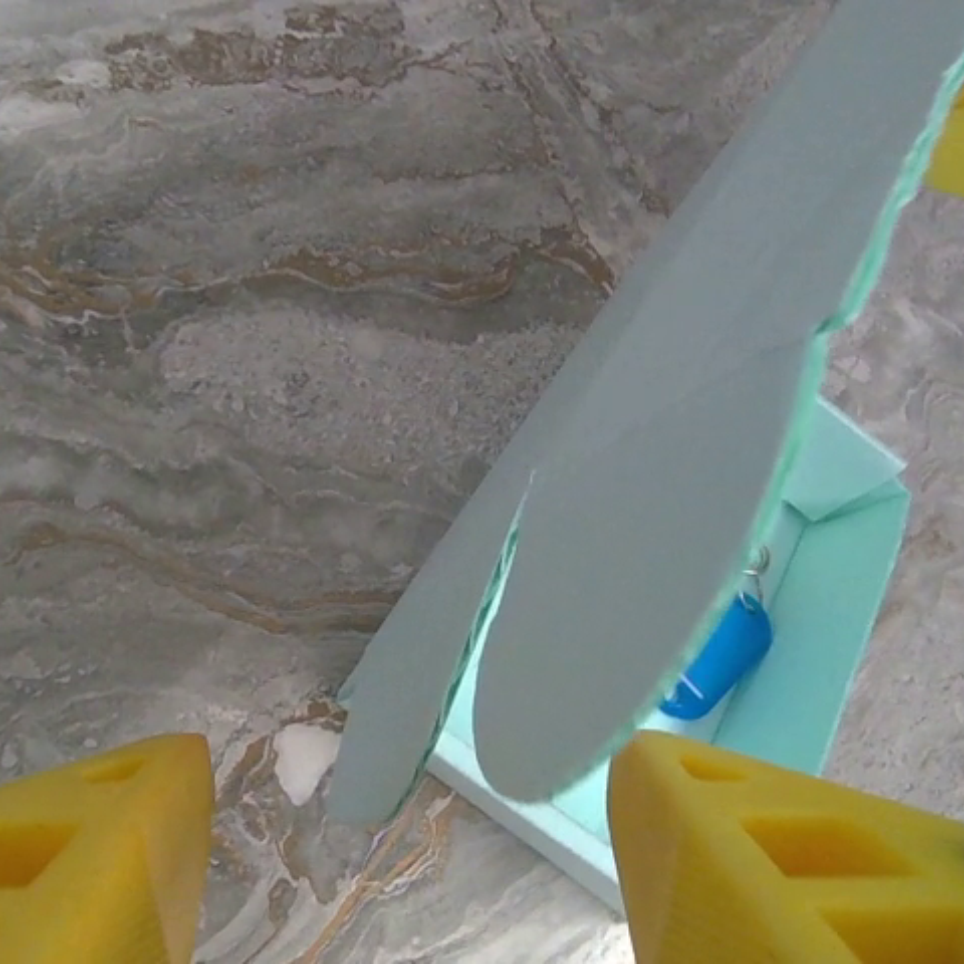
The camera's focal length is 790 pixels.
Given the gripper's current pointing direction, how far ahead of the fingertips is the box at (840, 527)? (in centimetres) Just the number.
15.8
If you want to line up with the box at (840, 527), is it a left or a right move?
right
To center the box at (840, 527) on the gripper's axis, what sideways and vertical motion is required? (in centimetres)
right: 14.2, then down: 5.2
